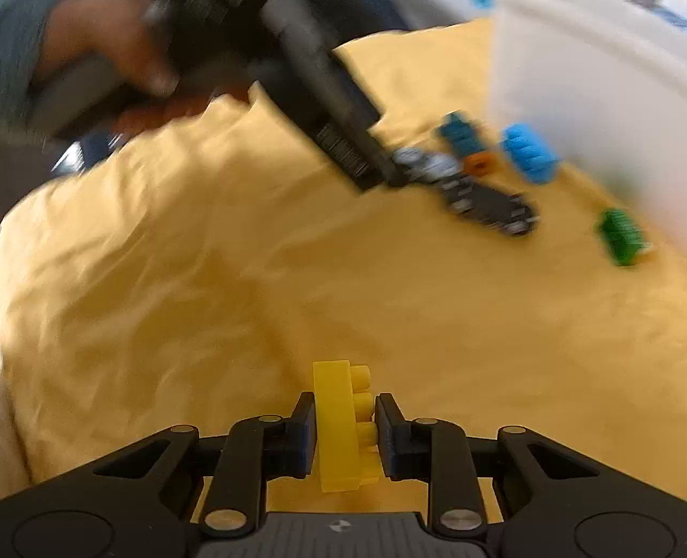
Can you tell how far the bin located at (x=620, y=104) is from the camera (metres)? 0.207 m
Judging from the image, how far is the bin located at (x=620, y=104) from the yellow brick located at (x=338, y=426) (metres)? 0.268 m
i need the depth for the yellow brick located at (x=338, y=426)
In metres, please. 0.125 m
Tell me which of the black car located at (x=491, y=206) and the surface at (x=391, y=443) is more distant from the lens. The black car located at (x=491, y=206)
Work out how far the green block located at (x=620, y=236) is from the camera's viewpoint. In metres, please. 0.216 m
